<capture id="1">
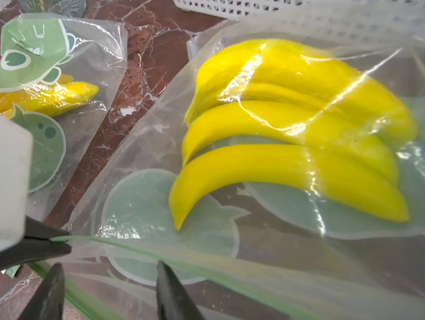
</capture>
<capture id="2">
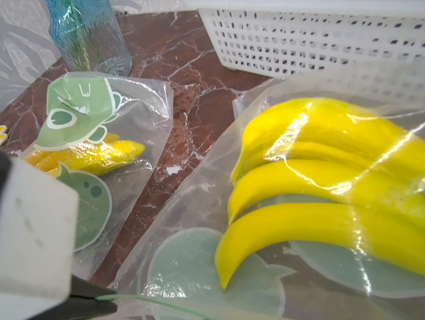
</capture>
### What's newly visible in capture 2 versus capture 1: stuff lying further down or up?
up

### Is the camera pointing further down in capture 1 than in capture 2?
yes

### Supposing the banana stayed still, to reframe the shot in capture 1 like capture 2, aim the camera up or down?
up

